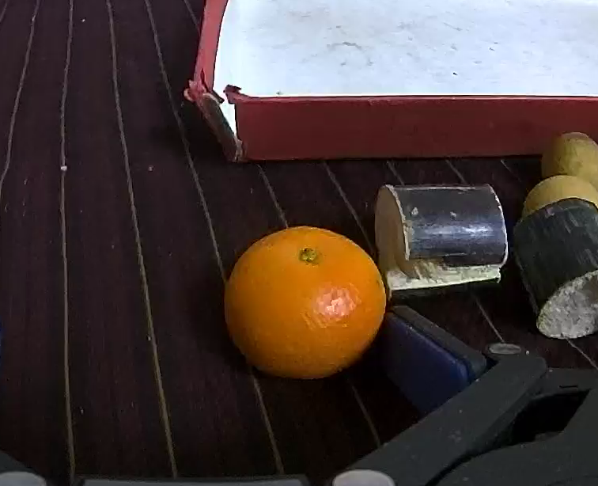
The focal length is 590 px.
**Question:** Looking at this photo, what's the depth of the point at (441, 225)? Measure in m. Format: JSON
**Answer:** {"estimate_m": 0.16}

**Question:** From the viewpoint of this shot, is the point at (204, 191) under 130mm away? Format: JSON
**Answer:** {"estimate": false}

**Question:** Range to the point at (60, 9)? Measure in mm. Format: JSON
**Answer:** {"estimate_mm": 335}

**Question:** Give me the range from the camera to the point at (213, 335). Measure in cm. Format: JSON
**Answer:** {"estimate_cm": 16}

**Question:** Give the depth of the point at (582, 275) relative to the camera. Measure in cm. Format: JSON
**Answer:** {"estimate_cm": 15}

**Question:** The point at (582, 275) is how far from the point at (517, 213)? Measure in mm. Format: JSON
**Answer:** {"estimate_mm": 61}

